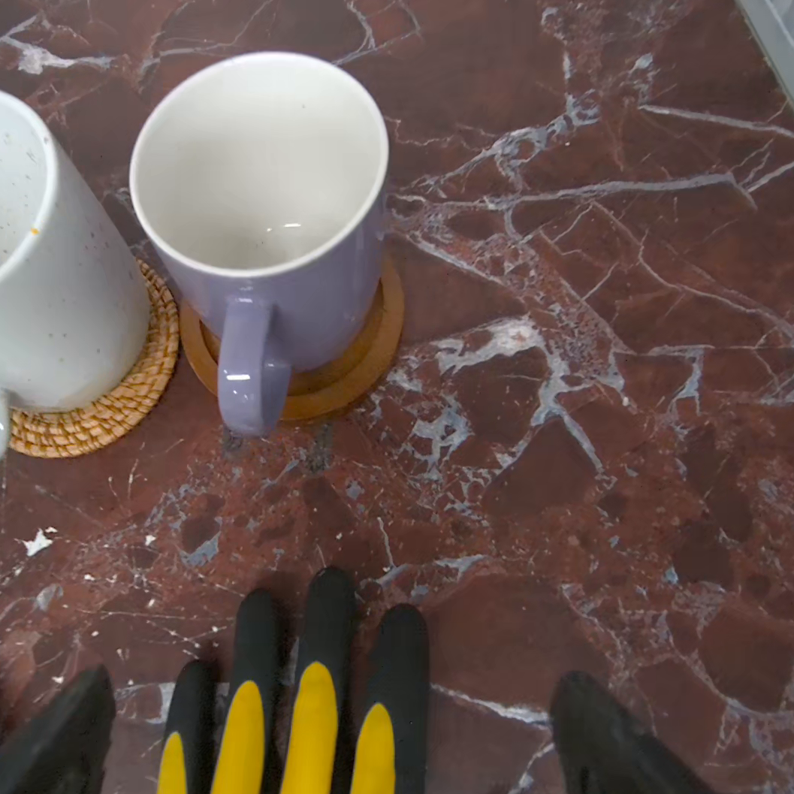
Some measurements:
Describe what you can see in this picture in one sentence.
Two mugs, one purple and one white with speckles, sit on round coasters on a reddish-brown marbled surface, with black and yellow gripper fingers at the bottom edge.
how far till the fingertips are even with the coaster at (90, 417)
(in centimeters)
15.3 centimetres.
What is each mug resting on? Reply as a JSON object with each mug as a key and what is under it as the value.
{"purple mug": "round brown coaster", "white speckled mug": "round woven coaster"}
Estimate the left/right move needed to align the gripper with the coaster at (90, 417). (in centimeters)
Left 10.8 centimetres.
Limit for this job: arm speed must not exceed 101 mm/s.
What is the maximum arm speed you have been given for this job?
The maximum arm speed for this job is 101 mm/s.
